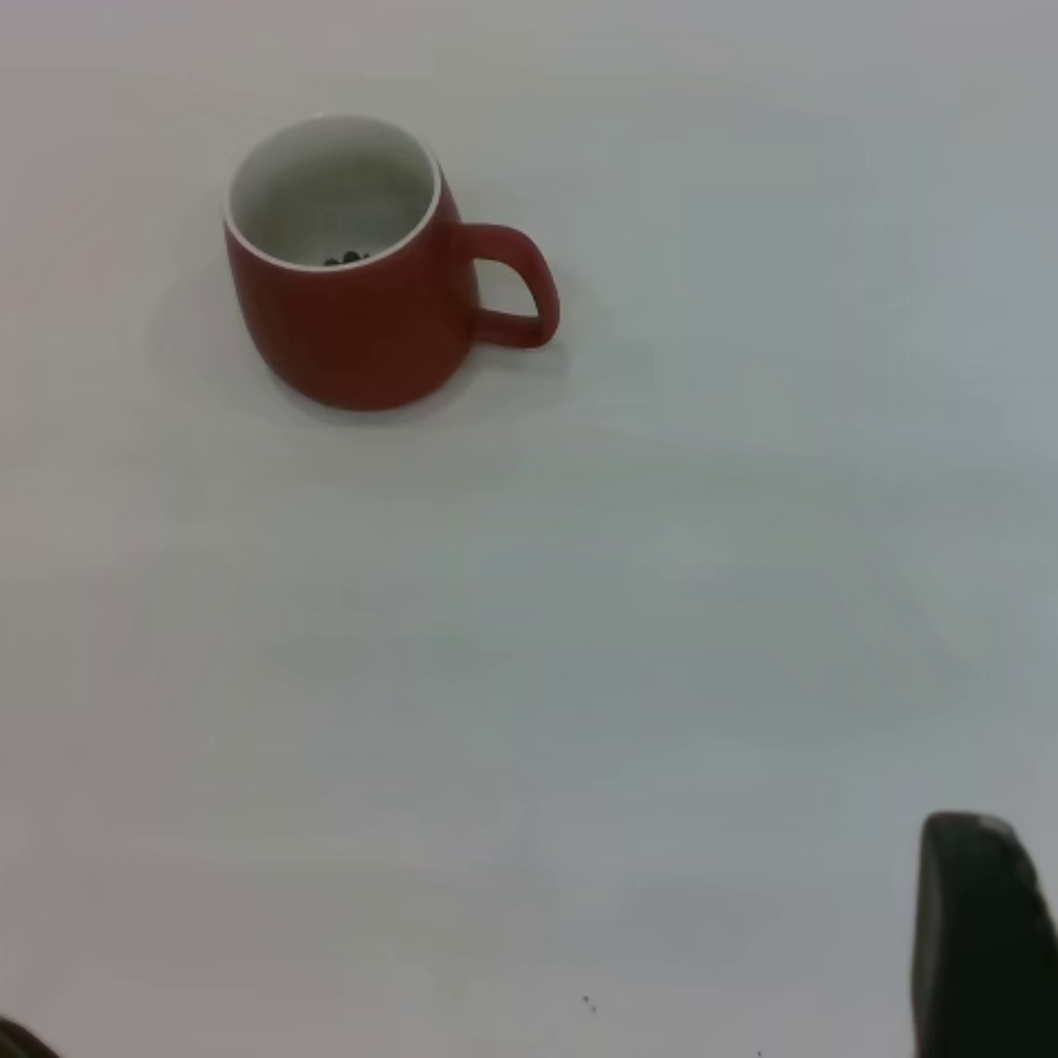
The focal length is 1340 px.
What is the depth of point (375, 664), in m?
0.51
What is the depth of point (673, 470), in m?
0.55
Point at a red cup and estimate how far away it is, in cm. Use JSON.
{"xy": [362, 309], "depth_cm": 50.1}
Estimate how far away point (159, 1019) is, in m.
0.44
